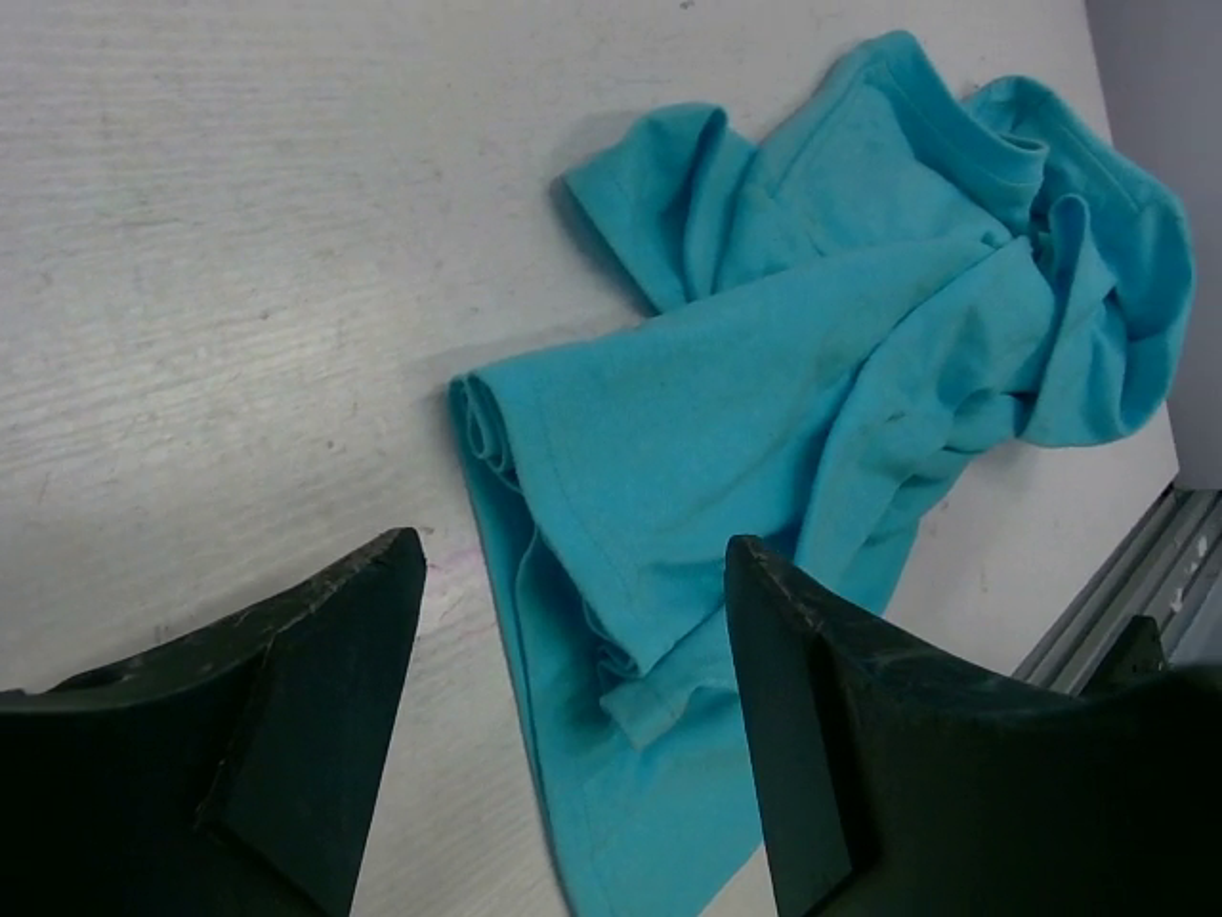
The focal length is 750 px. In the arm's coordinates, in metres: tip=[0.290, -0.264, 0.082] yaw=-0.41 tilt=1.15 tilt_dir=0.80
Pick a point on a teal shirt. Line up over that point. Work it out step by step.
Teal shirt: at (905, 285)
Where the gripper would land: (424, 553)
Offset right in the picture ≈ 0.174 m
Offset up in the picture ≈ 0.104 m
Picture right, in the arm's axes = (cos(yaw), sin(yaw)) = (cos(-0.41), sin(-0.41)) = (0.917, -0.399)
Picture up, in the arm's axes = (-sin(yaw), cos(yaw)) = (0.399, 0.917)
Move = offset right × picture right + offset up × picture up = 0.174 × (0.917, -0.399) + 0.104 × (0.399, 0.917) = (0.201, 0.026) m
Goal = tip + move = (0.290, -0.264) + (0.201, 0.026) = (0.491, -0.238) m
Distance to move = √(0.201² + 0.026²) = 0.203 m
Lined up before moving (within 0.02 m)? 0.203 ≥ 0.02, so no
